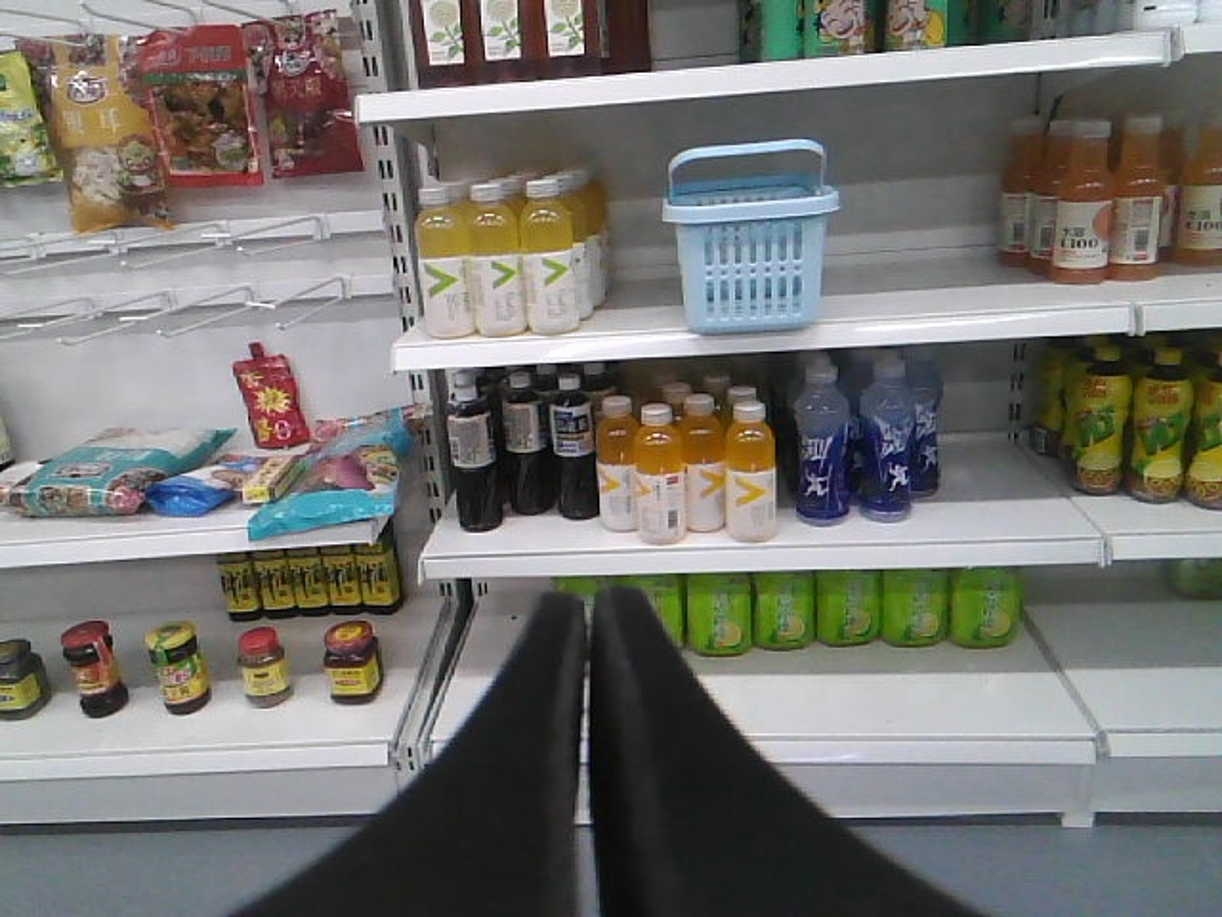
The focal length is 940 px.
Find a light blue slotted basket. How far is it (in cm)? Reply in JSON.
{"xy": [749, 237], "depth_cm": 105.5}
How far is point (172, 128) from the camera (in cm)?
137.1
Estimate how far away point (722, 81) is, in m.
1.028
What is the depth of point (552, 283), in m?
1.136
